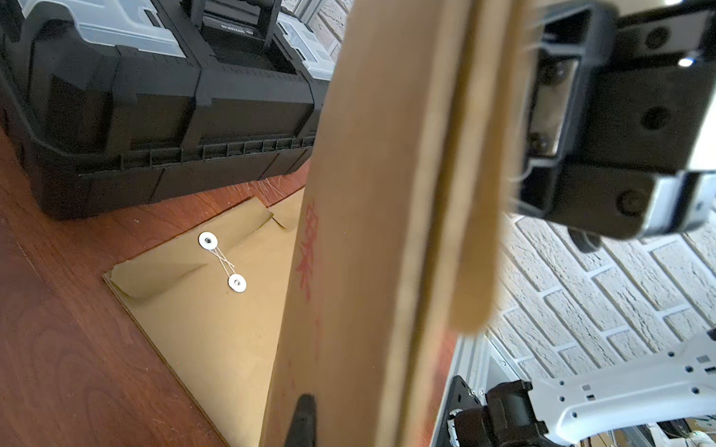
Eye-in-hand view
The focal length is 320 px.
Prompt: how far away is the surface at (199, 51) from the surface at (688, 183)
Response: Just about 33.1 centimetres.

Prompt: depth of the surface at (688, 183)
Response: Approximately 11.2 centimetres.

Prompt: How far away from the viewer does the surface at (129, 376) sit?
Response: Depth: 26.5 centimetres.

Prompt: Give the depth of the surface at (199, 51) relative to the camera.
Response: It's roughly 28.0 centimetres from the lens.

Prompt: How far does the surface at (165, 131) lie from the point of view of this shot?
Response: The depth is 27.2 centimetres.

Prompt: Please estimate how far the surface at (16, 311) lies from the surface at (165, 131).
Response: Approximately 18.8 centimetres.

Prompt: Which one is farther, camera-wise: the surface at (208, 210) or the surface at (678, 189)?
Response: The surface at (208, 210) lies farther out.

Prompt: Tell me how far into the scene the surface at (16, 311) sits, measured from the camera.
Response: 23.1 centimetres.

